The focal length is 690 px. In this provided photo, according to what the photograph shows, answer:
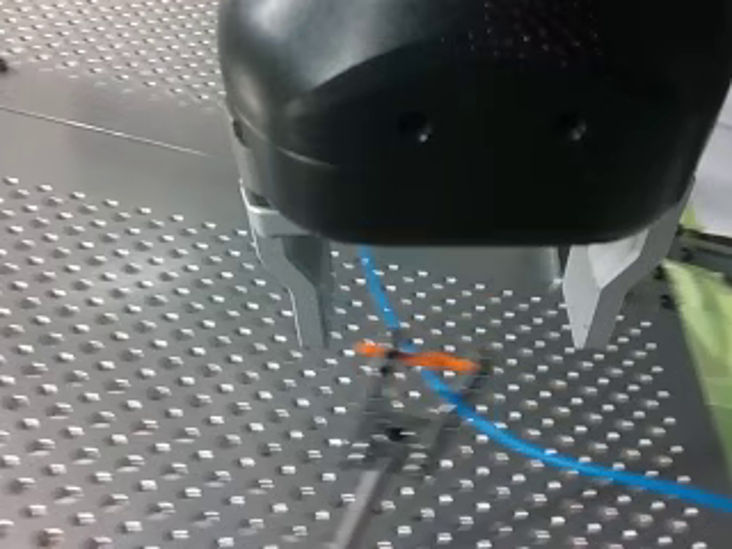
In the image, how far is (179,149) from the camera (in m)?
0.494

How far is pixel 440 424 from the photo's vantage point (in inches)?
14.73

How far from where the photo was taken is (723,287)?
509mm

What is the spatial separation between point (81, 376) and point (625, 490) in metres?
0.290

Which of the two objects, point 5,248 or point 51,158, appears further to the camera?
point 51,158

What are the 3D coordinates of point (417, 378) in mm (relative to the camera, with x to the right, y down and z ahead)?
(29, 59, 393)

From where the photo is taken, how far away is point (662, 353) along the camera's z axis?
0.451m

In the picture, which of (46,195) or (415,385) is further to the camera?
(46,195)

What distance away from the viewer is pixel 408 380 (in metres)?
0.390

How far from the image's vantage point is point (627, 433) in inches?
15.61

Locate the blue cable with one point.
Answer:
(504,435)

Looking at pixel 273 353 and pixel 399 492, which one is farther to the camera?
pixel 273 353

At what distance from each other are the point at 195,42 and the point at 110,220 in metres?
0.234

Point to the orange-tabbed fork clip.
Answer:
(419, 362)

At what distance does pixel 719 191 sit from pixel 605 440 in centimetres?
33.7

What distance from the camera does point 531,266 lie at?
0.485 m

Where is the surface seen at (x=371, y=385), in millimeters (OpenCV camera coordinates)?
(3, 62, 384)

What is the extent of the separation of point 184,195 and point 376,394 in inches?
7.45

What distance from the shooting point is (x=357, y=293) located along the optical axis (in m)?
0.431
